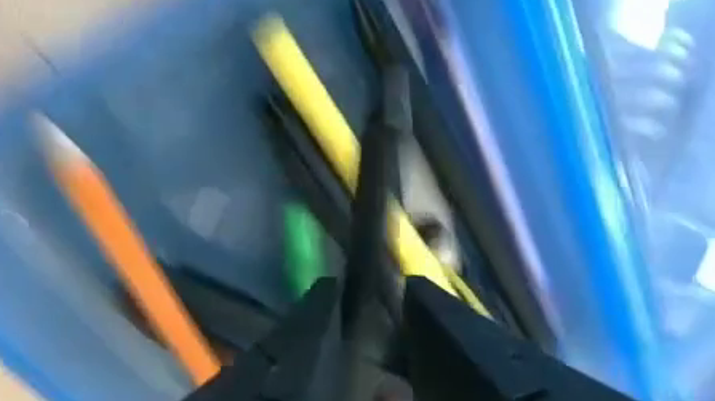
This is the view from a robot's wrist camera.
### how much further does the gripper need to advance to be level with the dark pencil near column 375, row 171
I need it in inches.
1.5 inches

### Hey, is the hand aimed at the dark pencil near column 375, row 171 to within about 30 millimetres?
Yep

